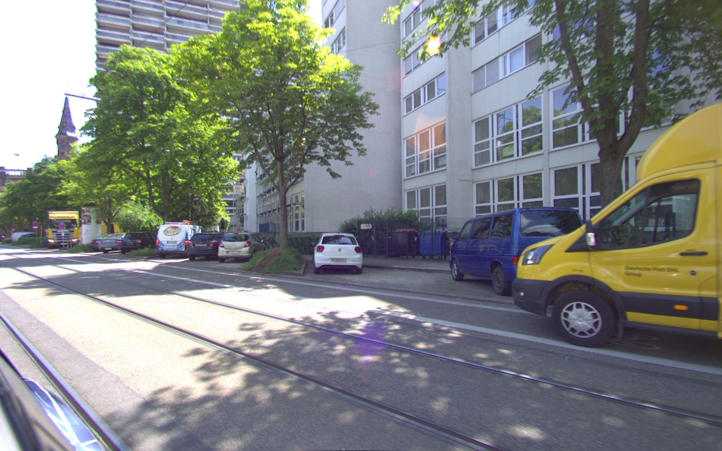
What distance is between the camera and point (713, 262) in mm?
3914

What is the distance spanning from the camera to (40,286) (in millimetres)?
11094

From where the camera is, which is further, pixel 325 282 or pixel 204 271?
pixel 204 271

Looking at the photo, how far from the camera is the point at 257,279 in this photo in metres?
12.9

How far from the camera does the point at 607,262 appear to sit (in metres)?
4.55

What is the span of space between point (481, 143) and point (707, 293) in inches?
774

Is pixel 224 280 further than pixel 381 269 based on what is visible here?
No

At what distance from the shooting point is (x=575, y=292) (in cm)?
508

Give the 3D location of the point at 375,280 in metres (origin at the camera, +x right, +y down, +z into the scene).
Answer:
(0.65, 1.76, 12.12)

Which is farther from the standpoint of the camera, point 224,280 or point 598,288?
point 224,280

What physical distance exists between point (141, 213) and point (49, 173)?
44.7 ft

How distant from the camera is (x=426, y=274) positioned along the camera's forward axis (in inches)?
563

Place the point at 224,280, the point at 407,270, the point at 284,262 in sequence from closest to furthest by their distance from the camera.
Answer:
the point at 224,280 < the point at 284,262 < the point at 407,270

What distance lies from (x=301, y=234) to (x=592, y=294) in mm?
24045

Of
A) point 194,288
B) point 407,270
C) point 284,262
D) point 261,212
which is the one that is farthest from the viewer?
point 261,212

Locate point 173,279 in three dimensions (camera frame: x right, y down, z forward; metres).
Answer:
(-6.16, 1.83, 12.67)

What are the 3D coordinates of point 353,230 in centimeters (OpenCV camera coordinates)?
(-12, 38, 2149)

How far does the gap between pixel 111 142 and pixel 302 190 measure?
12.6m

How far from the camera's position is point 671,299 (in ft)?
13.6

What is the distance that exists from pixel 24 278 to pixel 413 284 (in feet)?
45.9

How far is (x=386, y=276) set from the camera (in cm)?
1364

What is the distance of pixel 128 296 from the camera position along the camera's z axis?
30.1ft

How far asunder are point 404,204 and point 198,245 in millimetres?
14357
